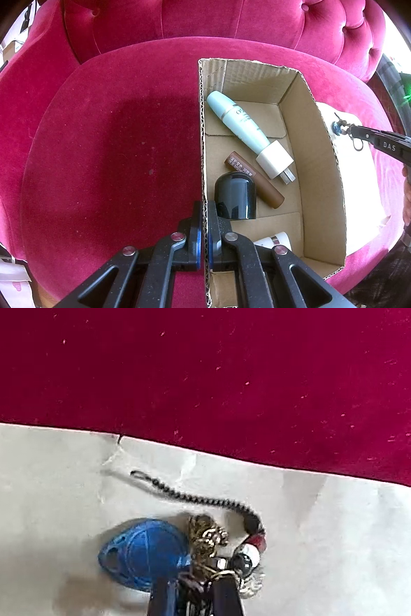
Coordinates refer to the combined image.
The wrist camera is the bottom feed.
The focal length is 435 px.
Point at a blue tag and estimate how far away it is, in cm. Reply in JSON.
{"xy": [142, 555], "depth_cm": 15.3}
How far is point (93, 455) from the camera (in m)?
0.17
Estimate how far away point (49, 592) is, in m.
0.15
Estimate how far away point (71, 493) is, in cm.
16.3
